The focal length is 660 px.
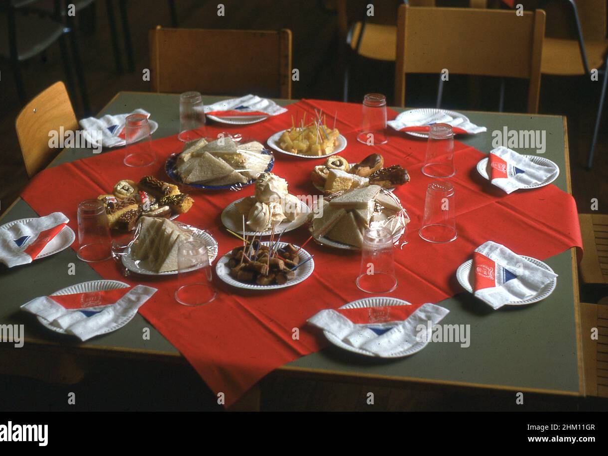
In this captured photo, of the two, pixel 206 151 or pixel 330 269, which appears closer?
pixel 330 269

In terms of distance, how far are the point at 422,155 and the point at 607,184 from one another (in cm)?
177

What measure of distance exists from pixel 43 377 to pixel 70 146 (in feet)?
2.45

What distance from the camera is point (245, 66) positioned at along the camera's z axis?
258 cm

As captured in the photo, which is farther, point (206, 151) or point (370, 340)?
point (206, 151)

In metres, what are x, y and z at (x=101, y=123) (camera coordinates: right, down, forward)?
(-0.67, -0.35, 2.19)

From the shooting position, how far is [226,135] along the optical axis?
2.15 meters

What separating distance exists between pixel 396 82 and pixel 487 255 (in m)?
1.24

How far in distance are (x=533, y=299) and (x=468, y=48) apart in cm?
141

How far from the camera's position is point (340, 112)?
7.51 feet

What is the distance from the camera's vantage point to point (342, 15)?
338 centimetres

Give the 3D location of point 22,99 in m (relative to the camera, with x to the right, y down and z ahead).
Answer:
(-1.45, -0.66, 3.39)

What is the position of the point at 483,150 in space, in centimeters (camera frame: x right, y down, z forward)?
(54, -24, 201)

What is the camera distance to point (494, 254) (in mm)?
1493

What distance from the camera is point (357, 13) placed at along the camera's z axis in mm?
3433

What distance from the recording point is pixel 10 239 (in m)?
1.57

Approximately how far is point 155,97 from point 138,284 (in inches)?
46.1

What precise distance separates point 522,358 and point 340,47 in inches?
103

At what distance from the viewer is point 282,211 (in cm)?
161

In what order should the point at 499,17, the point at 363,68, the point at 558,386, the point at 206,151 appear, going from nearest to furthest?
the point at 558,386 < the point at 206,151 < the point at 499,17 < the point at 363,68

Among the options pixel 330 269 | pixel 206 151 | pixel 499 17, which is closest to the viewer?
pixel 330 269

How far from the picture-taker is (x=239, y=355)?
124cm

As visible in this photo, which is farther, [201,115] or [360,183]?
[201,115]
